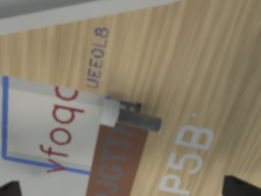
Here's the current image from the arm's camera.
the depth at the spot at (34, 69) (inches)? ~4.5 inches
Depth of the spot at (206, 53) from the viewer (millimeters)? ~114 millimeters
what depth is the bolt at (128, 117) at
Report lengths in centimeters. ~11.4 centimeters
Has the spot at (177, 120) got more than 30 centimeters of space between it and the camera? nope
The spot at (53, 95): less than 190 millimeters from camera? yep
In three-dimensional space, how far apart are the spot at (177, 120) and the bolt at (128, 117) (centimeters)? ~2.8 centimeters
